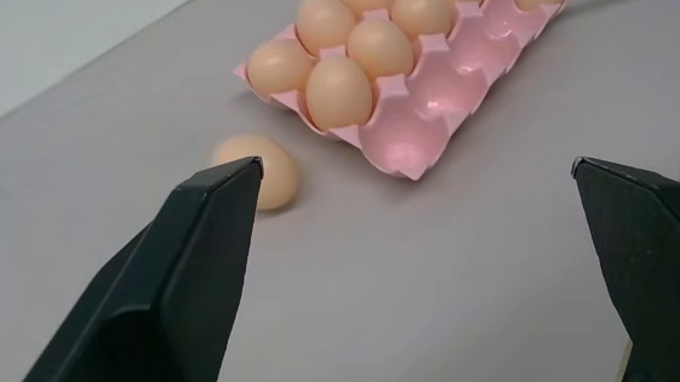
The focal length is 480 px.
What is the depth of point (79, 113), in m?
0.30
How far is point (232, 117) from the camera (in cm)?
30.0
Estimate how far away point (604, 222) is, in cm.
9.4
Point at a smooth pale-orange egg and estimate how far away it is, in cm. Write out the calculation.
Position in the image: (326, 23)
Edges: (297, 35), (348, 9)
Span in pixels = sqrt((348 - 297)^2 + (35 - 9)^2) = 57 px
Physical span ≈ 3.6 cm
Depth = focal length * physical span / span in pixels = 480 * 3.6 / 57 = 30.3 cm
